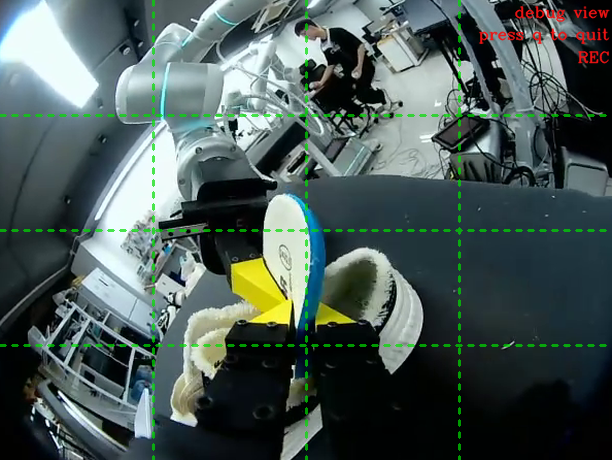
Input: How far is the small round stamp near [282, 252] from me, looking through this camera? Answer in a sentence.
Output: It's about 114 mm away.
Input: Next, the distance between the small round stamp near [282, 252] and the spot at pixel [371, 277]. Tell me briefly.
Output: roughly 55 mm
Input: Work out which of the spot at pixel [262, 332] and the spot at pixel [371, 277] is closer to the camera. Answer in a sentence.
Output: The spot at pixel [262, 332] is the nearer one.
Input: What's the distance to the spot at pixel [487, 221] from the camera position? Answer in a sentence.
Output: It's about 119 mm away.
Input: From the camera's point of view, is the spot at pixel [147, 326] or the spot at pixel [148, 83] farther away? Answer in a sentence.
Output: The spot at pixel [147, 326] is the farther one.
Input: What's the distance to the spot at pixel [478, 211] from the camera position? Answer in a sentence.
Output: It's 130 mm away.
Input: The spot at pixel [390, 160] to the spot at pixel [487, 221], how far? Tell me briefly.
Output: Estimated: 1717 mm.
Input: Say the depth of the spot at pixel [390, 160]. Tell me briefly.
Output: Approximately 1637 mm.
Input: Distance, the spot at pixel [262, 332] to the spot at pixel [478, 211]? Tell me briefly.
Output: Close to 169 mm.
